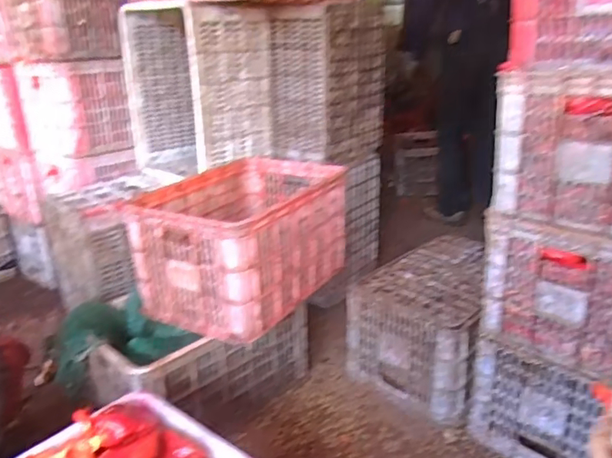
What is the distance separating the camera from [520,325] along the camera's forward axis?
1.155m

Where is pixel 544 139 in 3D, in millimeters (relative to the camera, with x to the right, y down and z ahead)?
(445, -167, 1016)

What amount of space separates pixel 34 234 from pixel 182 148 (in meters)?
0.770

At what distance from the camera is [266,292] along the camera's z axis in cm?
121.9

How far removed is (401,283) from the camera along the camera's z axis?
57.36 inches

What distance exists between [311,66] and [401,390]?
0.975 m

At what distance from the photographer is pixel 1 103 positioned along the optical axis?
1.943m

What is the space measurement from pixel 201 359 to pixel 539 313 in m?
0.739

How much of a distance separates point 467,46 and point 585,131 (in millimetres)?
1574

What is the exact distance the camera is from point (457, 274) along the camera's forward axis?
59.41 inches

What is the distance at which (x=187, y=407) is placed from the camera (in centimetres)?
124.4

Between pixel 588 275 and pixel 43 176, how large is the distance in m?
1.715

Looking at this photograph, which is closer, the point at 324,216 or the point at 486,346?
the point at 486,346

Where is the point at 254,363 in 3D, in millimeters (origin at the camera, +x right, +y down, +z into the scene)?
(-128, 338, 1366)

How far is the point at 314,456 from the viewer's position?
128.6cm

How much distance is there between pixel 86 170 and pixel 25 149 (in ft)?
1.302

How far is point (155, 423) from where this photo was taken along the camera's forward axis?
3.113ft

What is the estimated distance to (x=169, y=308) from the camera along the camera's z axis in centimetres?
129.7

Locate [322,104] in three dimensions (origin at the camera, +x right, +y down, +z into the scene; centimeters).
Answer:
(5.0, -37.9, 165.6)

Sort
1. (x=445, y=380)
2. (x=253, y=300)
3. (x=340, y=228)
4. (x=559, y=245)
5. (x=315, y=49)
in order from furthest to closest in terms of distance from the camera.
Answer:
(x=315, y=49) → (x=340, y=228) → (x=445, y=380) → (x=253, y=300) → (x=559, y=245)

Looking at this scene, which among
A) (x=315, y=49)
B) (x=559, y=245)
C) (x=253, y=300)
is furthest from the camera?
(x=315, y=49)

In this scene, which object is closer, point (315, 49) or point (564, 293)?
point (564, 293)
